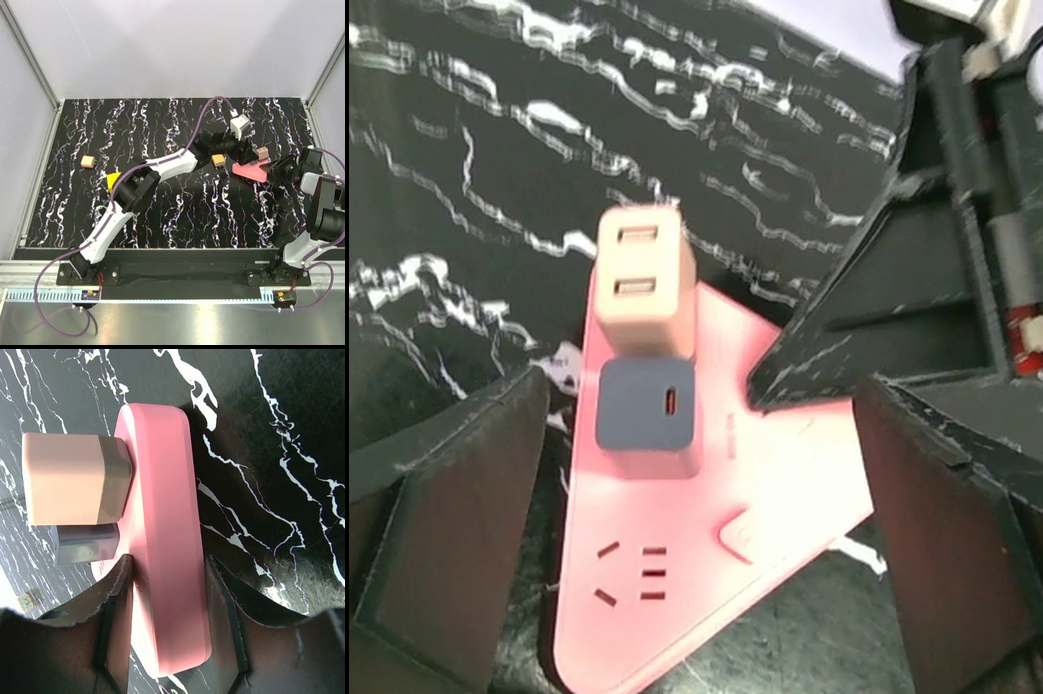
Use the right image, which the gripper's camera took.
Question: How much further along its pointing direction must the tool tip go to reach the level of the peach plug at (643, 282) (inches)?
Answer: 1.9 inches

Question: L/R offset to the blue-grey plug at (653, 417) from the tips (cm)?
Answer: 1.4 centimeters left

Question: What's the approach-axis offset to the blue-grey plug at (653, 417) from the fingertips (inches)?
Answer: 0.6 inches

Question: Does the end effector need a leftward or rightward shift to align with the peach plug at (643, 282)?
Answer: left

